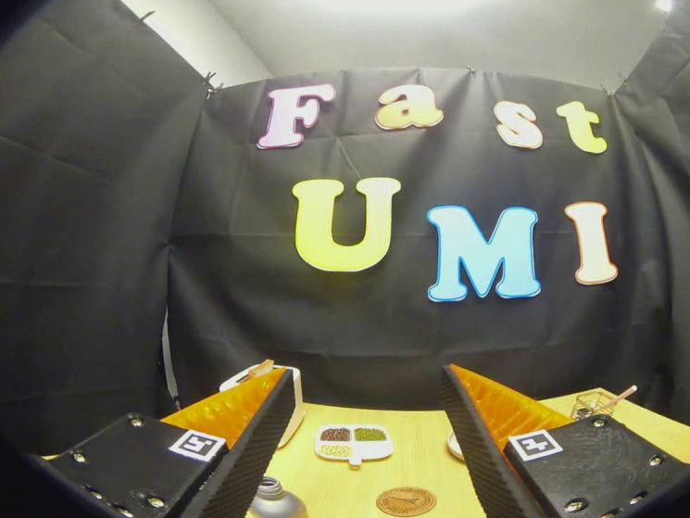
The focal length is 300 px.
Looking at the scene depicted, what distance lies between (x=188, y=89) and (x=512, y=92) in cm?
133.7

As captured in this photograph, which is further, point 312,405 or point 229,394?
point 312,405

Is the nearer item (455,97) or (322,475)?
(322,475)

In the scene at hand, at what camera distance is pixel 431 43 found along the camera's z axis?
1.605 metres

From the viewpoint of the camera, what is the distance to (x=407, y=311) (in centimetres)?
78.8

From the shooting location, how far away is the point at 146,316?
0.824 metres

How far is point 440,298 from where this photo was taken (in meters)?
0.780

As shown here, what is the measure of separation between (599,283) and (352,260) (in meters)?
0.778

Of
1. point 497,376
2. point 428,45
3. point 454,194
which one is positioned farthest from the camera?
point 428,45

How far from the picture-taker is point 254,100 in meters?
1.039

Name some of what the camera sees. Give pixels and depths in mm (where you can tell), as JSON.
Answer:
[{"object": "black cloth wall", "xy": [48, 277]}, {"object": "light wooden table", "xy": [419, 453], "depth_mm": 470}]

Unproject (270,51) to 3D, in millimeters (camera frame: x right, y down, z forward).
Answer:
(-688, -2001, 1939)

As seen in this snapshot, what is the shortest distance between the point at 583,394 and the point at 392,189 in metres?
0.937

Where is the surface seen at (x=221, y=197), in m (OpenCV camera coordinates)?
(-0.422, -0.234, 0.955)

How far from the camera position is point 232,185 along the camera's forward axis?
3.143ft

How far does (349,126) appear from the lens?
3.077 feet

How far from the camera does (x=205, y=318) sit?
0.884 metres

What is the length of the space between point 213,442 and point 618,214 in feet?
3.860
